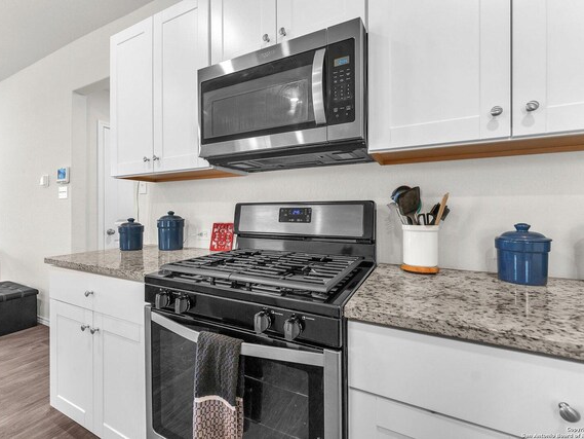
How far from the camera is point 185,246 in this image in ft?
6.54

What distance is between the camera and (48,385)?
2007mm

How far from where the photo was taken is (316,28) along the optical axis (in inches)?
48.9

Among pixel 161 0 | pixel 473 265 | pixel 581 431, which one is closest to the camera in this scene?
pixel 581 431

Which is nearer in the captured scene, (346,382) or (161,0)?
(346,382)

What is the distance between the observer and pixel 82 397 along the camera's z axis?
1.47 meters

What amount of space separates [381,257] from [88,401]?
162 cm

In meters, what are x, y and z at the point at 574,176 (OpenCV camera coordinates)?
(1.03, -0.16, 1.12)

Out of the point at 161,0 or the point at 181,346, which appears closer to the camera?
the point at 181,346

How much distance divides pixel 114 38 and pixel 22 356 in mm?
2642

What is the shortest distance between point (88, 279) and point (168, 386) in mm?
694

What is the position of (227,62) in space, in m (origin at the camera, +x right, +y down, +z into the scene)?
(-0.31, -0.74, 1.38)

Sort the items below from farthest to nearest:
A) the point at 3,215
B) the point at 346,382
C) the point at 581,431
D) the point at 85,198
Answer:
1. the point at 3,215
2. the point at 85,198
3. the point at 346,382
4. the point at 581,431

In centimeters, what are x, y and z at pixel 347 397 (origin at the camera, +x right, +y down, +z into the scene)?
(15, 49, 82)

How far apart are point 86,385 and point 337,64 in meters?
1.90

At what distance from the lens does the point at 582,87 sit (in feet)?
2.92

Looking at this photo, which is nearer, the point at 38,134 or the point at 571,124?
the point at 571,124

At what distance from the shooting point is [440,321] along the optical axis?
2.30 ft

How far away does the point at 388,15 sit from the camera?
112 cm

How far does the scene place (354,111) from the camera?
44.1 inches

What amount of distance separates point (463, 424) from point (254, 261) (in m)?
0.84

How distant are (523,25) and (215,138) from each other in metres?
1.22

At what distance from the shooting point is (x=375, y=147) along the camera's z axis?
1154 millimetres
